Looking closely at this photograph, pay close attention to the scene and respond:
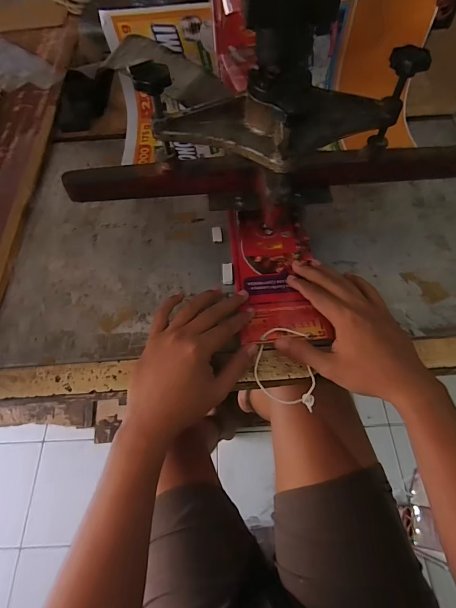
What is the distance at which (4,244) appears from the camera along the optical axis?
46.2cm

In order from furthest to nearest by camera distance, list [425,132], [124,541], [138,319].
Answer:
[425,132] > [138,319] > [124,541]

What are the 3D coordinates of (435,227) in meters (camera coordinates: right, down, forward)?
(0.284, -0.104, 0.464)

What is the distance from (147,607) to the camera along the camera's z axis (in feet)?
1.474

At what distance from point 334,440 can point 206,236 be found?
32.0 cm

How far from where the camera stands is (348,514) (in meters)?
0.409

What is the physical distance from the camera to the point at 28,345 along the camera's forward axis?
38.8 centimetres

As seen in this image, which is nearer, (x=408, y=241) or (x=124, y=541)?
(x=124, y=541)

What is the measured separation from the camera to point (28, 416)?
1.240 m

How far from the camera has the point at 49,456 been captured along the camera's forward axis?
1.189 metres

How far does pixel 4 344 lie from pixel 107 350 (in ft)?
0.391

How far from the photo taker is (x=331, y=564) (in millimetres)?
400

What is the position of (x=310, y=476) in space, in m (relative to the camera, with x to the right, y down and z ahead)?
(0.108, 0.224, 0.442)

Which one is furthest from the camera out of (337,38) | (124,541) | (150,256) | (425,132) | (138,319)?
(425,132)

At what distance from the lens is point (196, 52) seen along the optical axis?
0.538m

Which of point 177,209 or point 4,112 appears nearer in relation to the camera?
point 177,209

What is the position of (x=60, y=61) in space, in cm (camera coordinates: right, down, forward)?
(-34.3, -49.7, 69.6)

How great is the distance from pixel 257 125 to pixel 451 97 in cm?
49.7

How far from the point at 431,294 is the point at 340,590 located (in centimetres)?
35.9

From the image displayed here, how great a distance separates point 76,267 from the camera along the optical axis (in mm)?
444

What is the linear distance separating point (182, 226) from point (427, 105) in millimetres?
495

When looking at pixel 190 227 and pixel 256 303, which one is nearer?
pixel 256 303

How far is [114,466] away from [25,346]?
6.99 inches
